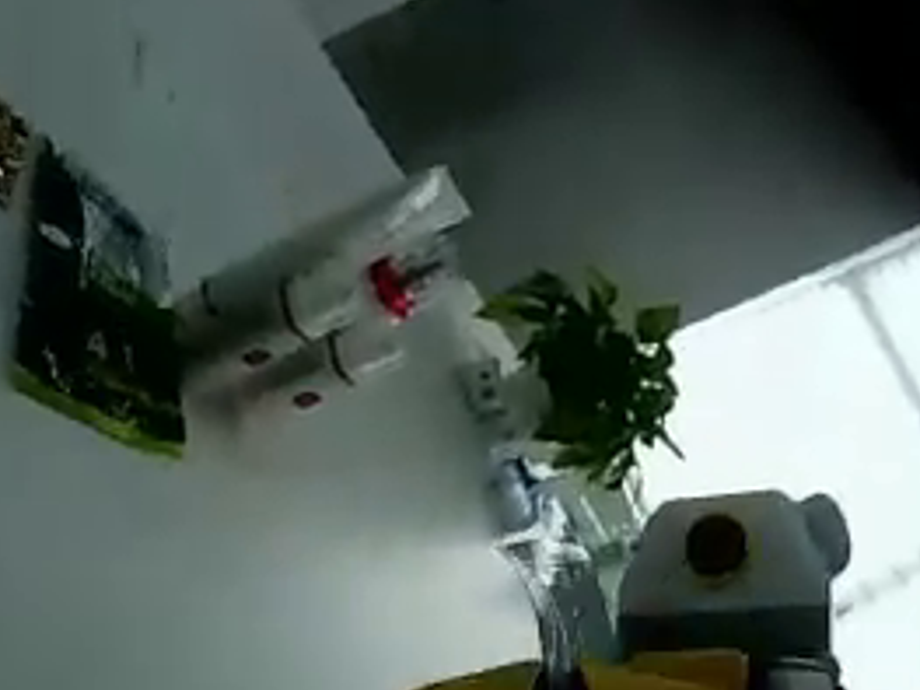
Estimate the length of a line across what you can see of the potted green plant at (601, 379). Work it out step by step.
True size ~ 26.5 cm
Endpoints: (520, 376), (677, 383)
Size in the image = sqrt((677 - 520)**2 + (383 - 376)**2) = 157 px
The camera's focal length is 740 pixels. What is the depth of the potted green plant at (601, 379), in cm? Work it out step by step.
Distance = focal length * true size / size in the image = 740 * 26.5 / 157 = 124.9 cm
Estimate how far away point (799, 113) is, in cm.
297.4
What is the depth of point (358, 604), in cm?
48.1
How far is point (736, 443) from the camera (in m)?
2.563
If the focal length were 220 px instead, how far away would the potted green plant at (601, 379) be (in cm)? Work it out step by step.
Distance = focal length * true size / size in the image = 220 * 26.5 / 157 = 37.1 cm
